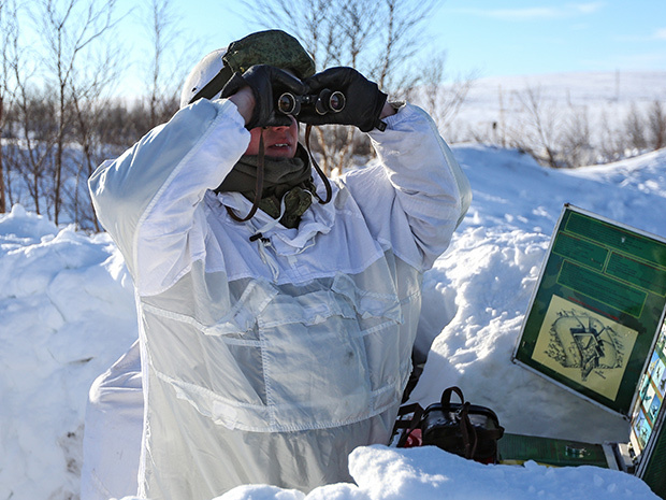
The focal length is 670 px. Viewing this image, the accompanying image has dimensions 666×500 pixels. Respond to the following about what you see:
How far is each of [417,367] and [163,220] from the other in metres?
1.43

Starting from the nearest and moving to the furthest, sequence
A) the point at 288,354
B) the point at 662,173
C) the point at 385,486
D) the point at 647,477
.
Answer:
the point at 385,486 → the point at 647,477 → the point at 288,354 → the point at 662,173

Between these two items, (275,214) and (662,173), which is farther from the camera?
(662,173)

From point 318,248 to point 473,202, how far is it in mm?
4524

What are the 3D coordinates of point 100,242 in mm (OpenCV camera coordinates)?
(-1439, -47, 4190)

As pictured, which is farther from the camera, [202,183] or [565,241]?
[565,241]

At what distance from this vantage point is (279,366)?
5.57ft

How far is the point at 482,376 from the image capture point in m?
2.22

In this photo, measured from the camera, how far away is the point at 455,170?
1.98 m

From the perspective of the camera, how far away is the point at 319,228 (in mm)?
1876

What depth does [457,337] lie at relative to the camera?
2.48 m

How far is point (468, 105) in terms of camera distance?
54.7 metres

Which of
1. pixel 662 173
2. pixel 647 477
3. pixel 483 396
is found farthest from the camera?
pixel 662 173

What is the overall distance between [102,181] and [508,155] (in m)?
7.52

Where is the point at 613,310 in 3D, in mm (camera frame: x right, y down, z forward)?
(800, 171, 1891)

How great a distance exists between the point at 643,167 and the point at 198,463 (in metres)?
8.25

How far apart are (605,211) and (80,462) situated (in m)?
6.03

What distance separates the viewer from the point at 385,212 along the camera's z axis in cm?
200

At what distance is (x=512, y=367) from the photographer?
218 centimetres

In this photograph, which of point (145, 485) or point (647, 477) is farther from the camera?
point (145, 485)

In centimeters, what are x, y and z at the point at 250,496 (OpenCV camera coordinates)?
(-13, 39, 107)

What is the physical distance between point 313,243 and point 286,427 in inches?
19.7

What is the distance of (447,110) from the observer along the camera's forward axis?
1158 centimetres
